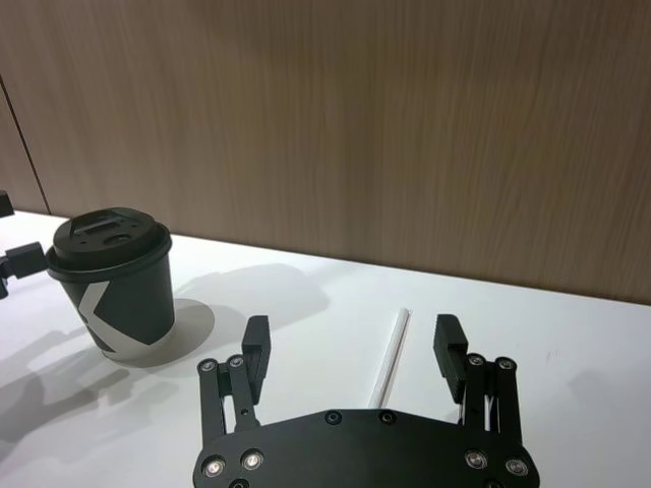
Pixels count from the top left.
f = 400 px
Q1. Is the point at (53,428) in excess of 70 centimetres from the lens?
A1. no

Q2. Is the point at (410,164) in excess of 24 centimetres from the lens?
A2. yes

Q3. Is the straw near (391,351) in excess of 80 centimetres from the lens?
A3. no

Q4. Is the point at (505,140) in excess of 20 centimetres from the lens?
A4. yes

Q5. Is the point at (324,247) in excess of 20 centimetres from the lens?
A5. yes

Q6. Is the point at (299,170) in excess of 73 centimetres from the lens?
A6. no

